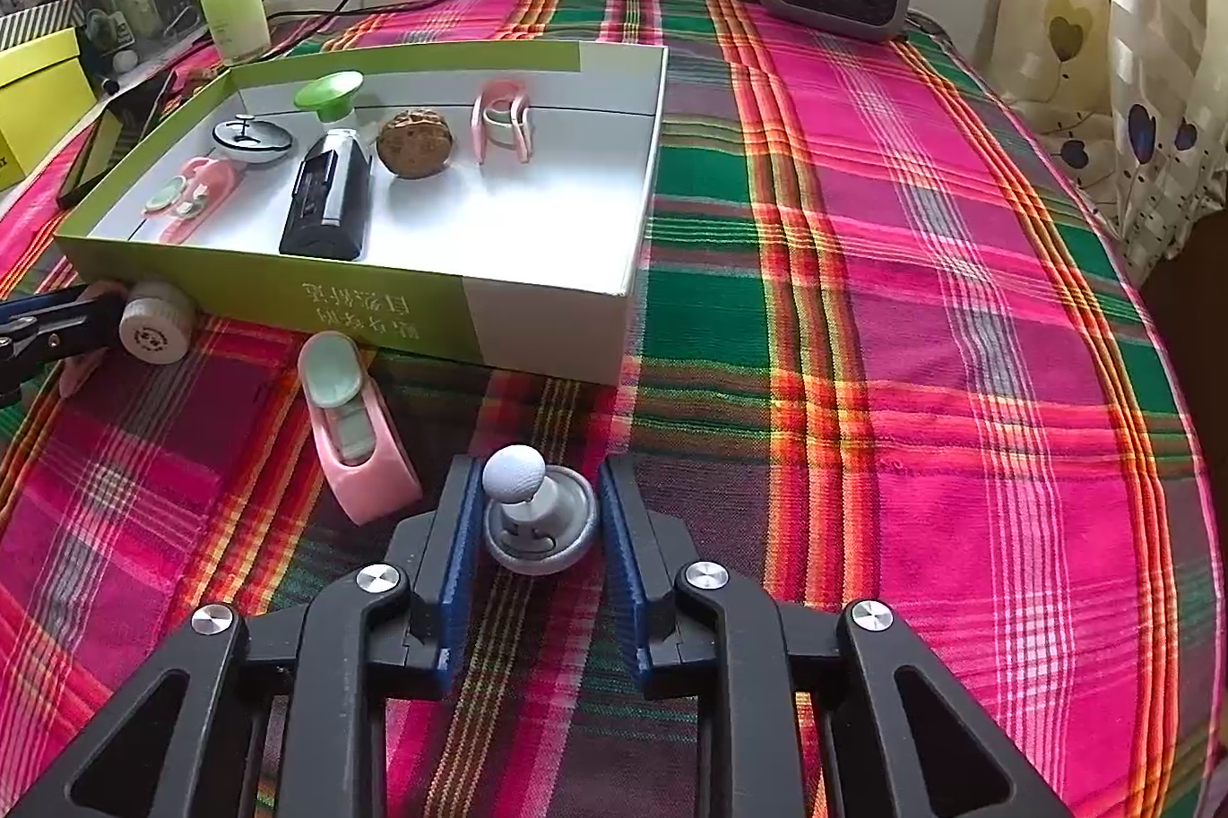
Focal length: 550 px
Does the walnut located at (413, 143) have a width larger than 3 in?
Nope

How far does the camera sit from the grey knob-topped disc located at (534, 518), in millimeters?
Around 104 mm

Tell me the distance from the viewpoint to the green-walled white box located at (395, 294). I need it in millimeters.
Around 136 mm

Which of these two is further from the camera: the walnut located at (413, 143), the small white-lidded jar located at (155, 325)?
The walnut

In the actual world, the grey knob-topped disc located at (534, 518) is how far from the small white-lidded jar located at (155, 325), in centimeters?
Around 14.0 cm

